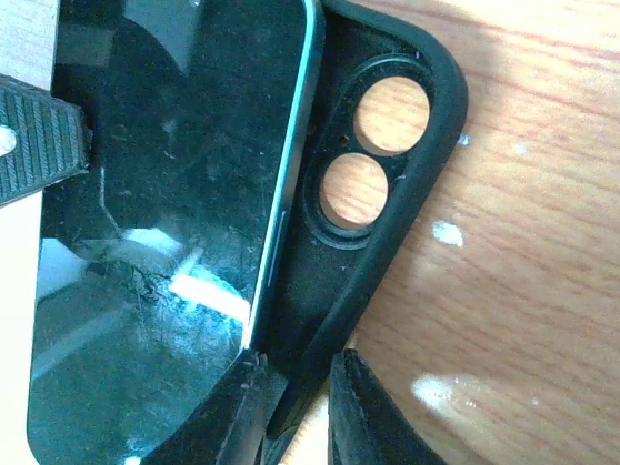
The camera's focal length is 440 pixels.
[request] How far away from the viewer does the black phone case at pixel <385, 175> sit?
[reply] The camera is separated from the black phone case at pixel <385, 175> by 9.2 cm.
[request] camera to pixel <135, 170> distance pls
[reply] The distance between the lens and pixel <135, 170> is 10.7 cm.
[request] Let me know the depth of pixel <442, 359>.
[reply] Pixel <442, 359> has a depth from the camera of 8.7 cm.
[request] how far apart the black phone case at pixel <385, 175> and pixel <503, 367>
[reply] distance from the black phone case at pixel <385, 175> to pixel <503, 367> is roughly 4.3 cm
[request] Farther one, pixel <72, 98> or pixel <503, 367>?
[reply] When pixel <72, 98> and pixel <503, 367> are compared by camera distance, the farther is pixel <72, 98>.
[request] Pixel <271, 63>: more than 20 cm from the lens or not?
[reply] No
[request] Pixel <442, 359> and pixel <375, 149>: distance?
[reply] The 3D distance between pixel <442, 359> and pixel <375, 149> comes to 4.5 cm.
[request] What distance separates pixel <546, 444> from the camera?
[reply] The distance from the camera to pixel <546, 444> is 7.9 cm.
